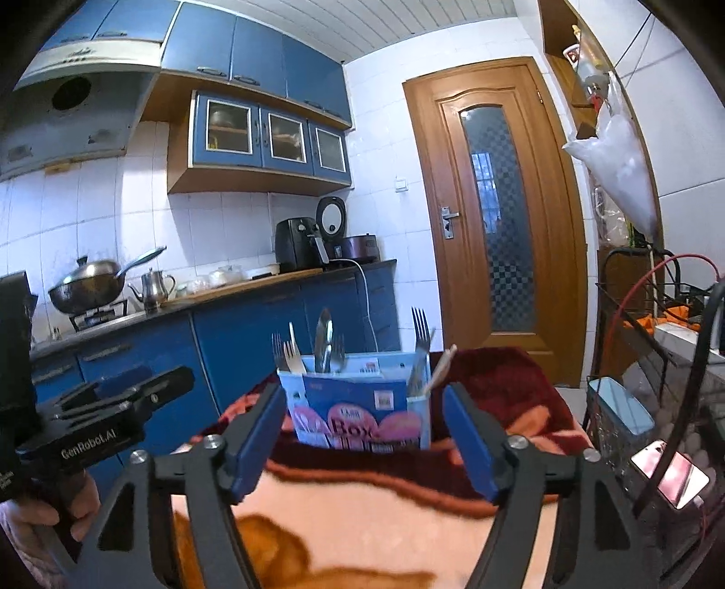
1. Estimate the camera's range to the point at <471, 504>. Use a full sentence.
Measured from the camera, the point at <471, 504> is 20.8 cm away.
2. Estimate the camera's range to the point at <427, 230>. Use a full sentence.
Measured from the camera, the point at <427, 230> is 152.4 cm away.
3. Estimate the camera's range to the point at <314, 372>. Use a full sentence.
Measured from the camera, the point at <314, 372> is 39.1 cm away.
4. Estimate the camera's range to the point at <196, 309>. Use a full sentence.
Measured from the camera, the point at <196, 309> is 71.4 cm away.
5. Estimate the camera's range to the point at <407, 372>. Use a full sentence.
Measured from the camera, the point at <407, 372> is 35.5 cm away.
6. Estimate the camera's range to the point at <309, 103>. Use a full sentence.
Measured from the camera, the point at <309, 103> is 121.6 cm away.
